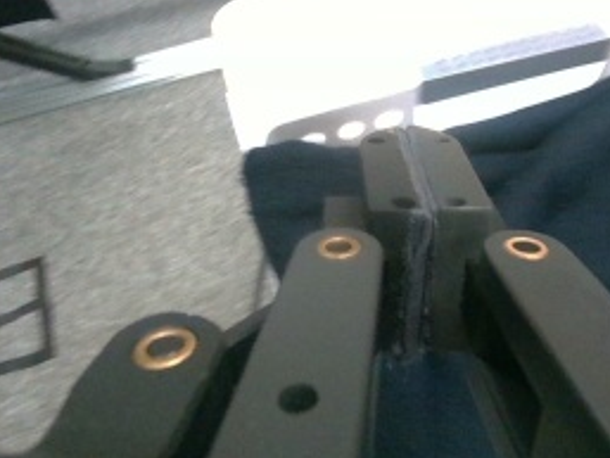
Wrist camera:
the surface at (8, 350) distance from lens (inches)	38
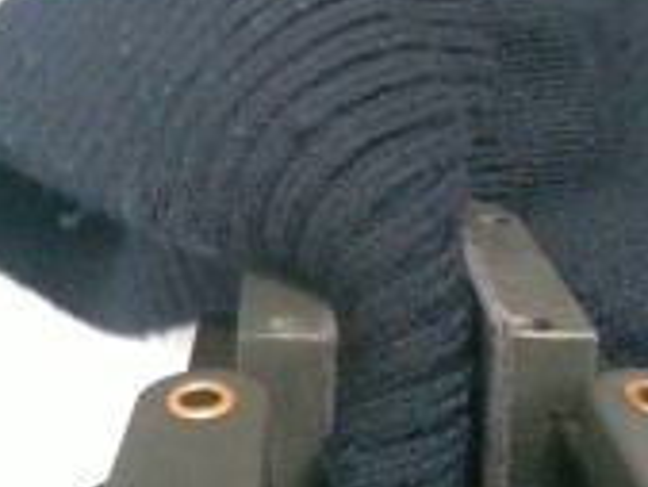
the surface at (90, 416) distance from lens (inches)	7
